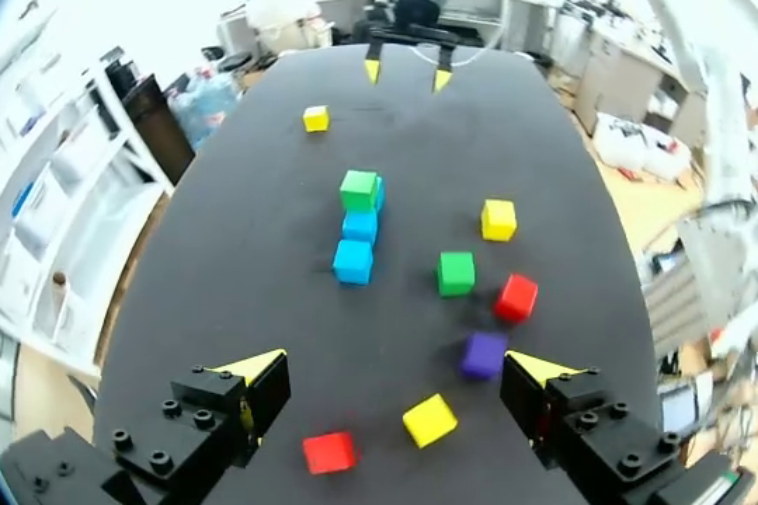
Give your best guess for how wide the green cube at pixel 456,265 is. No need to be exact.

Around 3 cm, I'd say.

Planning a pinch grasp: is the blue cube at pixel 354,258 narrower than the 8.3 cm finger gap? (yes/no)

Yes.

Out of the blue cube at pixel 354,258 and the yellow cube at pixel 428,420, which one is the farther away?

I'd go with the blue cube.

Distance of the red cube at pixel 515,303 from the lens? No need to be exact.

Estimated at 24 cm.

Kindly provide the distance between the green cube at pixel 456,265 and the red cube at pixel 515,303. No need to be exact.

6 cm or so.

